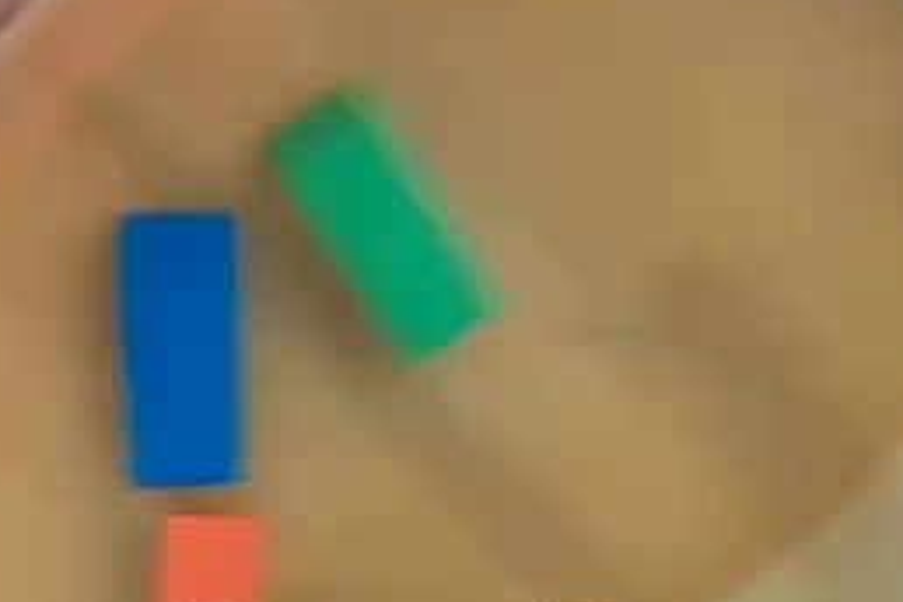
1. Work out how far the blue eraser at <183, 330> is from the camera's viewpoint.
Around 19.7 centimetres
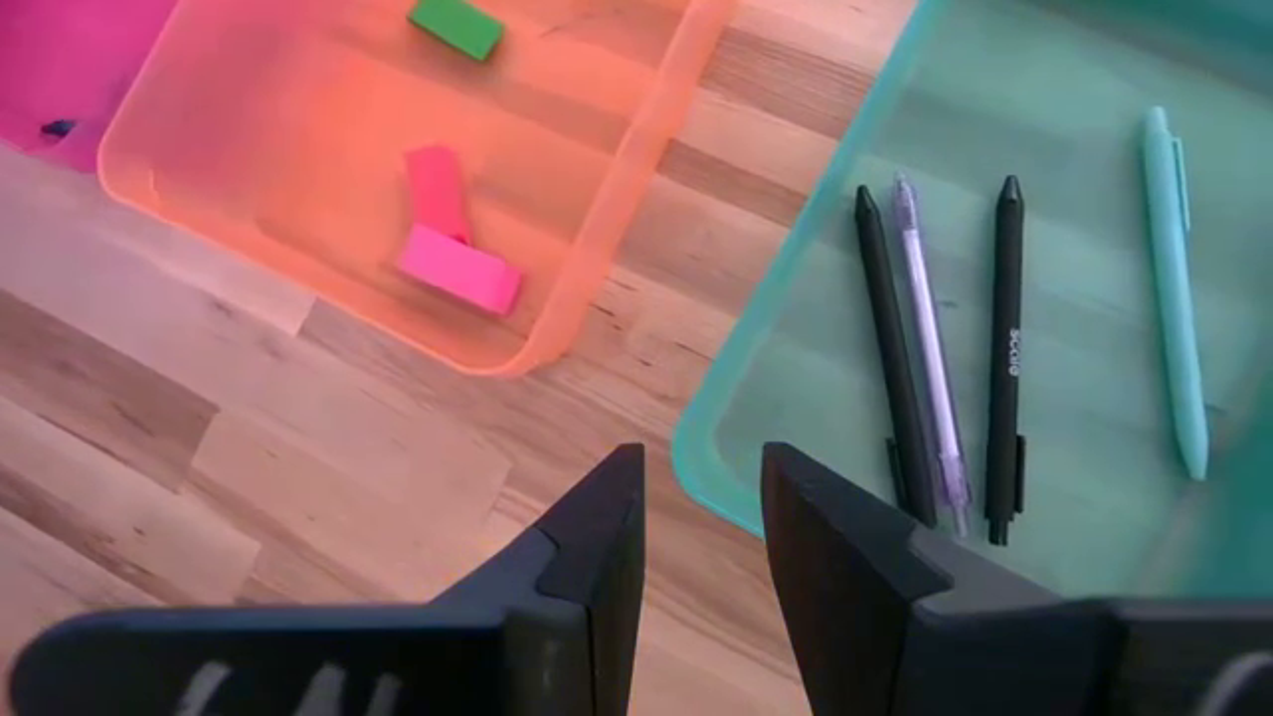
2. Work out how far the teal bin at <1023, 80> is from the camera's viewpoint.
Around 27.0 centimetres
